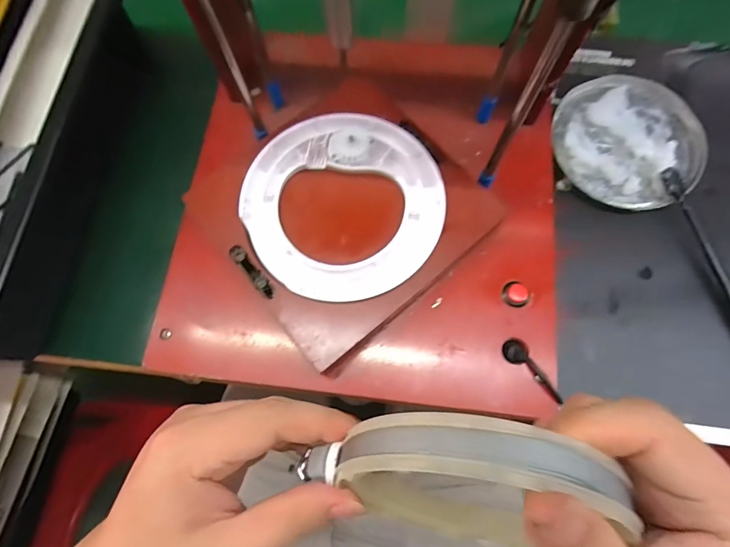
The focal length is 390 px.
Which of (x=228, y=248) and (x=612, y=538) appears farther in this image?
(x=228, y=248)

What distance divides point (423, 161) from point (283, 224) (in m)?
0.10

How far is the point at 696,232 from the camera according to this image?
32.2 cm

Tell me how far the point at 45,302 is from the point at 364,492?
278mm

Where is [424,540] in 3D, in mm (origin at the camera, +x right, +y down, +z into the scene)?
(61, 271, 401)

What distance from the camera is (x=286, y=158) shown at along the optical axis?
276 mm

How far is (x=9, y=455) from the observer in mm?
412

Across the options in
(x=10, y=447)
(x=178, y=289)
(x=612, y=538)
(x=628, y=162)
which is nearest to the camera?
(x=612, y=538)

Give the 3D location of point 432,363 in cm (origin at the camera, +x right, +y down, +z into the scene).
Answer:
(4.6, 6.1, 26.6)

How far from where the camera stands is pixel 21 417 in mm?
414

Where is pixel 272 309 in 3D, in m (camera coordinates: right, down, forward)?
(-0.060, 0.023, 0.253)

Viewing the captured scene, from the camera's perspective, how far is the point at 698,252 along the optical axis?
0.32 m

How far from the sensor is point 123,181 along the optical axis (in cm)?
36.9

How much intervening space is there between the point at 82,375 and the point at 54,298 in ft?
1.10

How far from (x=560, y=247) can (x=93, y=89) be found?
405 mm

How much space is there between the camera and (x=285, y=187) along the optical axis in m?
0.27

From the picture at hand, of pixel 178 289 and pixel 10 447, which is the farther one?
pixel 10 447

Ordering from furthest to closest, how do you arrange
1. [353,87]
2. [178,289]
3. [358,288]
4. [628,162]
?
[628,162] > [353,87] > [178,289] > [358,288]

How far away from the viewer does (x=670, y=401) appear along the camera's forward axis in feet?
0.98

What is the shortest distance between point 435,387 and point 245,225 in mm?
166

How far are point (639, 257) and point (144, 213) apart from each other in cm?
46.2

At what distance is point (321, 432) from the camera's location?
183mm

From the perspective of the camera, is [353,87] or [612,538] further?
[353,87]
